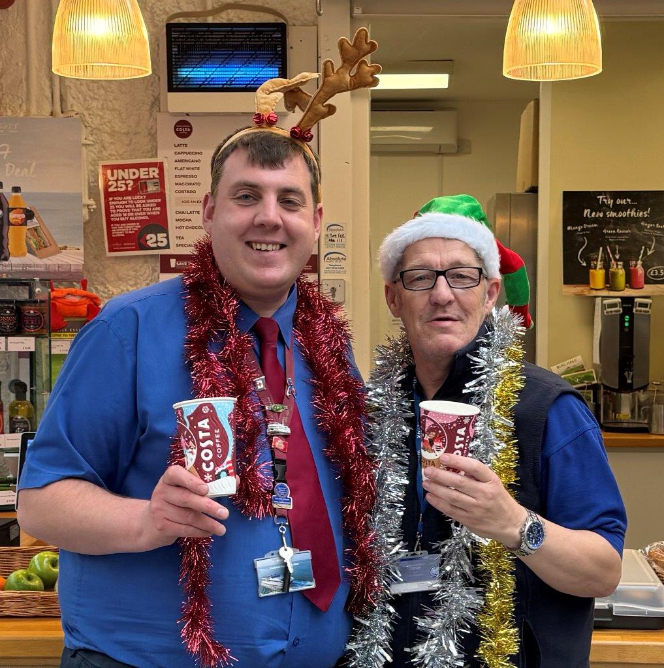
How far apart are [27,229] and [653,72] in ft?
12.7

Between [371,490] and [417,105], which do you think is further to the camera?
[417,105]

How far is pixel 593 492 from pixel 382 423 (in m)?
0.48

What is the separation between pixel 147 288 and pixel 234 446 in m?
0.53

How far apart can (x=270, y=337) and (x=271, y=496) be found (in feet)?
1.15

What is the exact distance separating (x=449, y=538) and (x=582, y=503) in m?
0.29

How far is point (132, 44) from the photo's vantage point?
2740 mm

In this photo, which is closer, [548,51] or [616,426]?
[548,51]

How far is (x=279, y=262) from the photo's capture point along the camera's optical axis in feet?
5.53

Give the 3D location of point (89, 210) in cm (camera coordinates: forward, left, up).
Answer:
(373, 109, 56)

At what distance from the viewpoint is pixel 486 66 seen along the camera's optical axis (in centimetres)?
717

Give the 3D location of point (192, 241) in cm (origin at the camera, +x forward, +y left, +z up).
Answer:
(373, 63, 42)

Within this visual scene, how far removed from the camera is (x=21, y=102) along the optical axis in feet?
12.2

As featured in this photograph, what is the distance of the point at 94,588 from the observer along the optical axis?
1.54 meters

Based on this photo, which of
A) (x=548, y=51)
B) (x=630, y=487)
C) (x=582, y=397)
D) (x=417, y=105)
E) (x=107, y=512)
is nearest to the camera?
(x=107, y=512)

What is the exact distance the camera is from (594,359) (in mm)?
5148

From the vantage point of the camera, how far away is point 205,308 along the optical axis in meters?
1.68

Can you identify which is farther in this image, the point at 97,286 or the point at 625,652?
the point at 97,286

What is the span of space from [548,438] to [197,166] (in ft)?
8.17

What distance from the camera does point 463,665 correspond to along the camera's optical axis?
5.51 feet

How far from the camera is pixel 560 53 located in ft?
8.86

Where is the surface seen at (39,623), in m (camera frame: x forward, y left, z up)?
(2.24, 0.79, -0.78)

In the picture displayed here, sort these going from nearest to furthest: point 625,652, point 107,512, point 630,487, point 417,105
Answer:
point 107,512 < point 625,652 < point 630,487 < point 417,105
